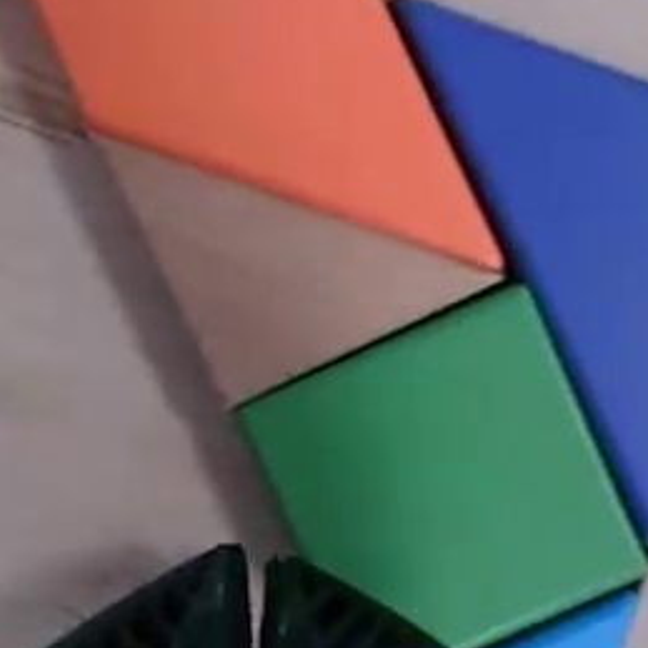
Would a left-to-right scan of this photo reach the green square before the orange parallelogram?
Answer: no
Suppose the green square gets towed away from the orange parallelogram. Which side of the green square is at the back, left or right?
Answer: left
